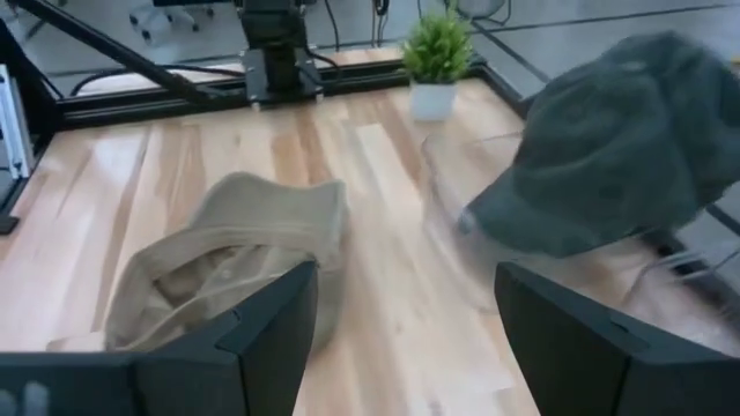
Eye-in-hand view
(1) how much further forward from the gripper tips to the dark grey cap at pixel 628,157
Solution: 0.179 meters
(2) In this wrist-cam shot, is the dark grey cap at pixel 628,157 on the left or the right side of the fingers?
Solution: Right
